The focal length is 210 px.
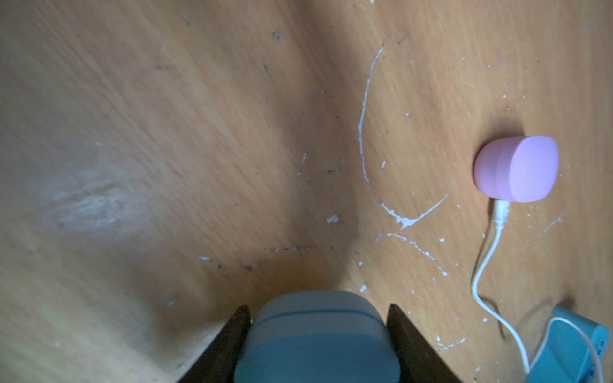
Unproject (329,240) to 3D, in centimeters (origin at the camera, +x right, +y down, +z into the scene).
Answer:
(0.8, 2.3, 11.3)

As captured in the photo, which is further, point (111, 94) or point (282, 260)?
point (282, 260)

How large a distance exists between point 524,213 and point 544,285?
0.319ft

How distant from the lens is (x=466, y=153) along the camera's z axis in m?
0.15

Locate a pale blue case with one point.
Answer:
(318, 331)

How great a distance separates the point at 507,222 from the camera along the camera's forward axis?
0.18 m

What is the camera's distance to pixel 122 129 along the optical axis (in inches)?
2.86

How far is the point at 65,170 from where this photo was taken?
0.223ft

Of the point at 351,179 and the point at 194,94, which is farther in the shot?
the point at 351,179

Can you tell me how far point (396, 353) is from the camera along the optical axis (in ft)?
0.26

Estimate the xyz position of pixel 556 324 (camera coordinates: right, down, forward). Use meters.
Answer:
(0.260, 0.131, 0.229)

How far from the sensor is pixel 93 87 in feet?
0.23

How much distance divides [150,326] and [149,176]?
2.20 inches

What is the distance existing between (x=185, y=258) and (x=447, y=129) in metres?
0.16

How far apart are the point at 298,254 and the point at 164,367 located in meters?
0.07

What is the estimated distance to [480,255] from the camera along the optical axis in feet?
0.55

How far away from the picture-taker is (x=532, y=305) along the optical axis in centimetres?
21.6

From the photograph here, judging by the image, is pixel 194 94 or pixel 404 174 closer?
pixel 194 94
